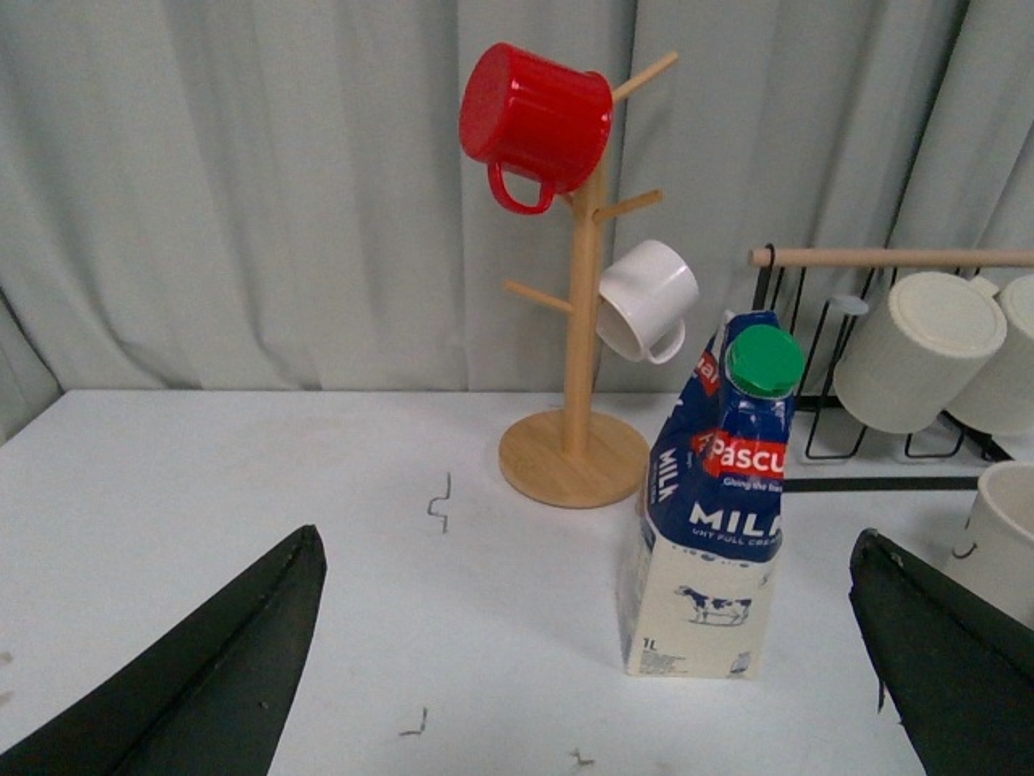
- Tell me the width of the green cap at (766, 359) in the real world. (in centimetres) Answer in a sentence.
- Edge to edge, the green cap at (766, 359) spans 3.2 cm.
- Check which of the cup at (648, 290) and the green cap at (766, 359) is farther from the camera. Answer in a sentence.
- Of the pair the cup at (648, 290) and the green cap at (766, 359), the one farther out is the cup.
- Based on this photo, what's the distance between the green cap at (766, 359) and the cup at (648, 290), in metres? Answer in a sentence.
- distance from the green cap at (766, 359) to the cup at (648, 290) is roughly 0.201 m
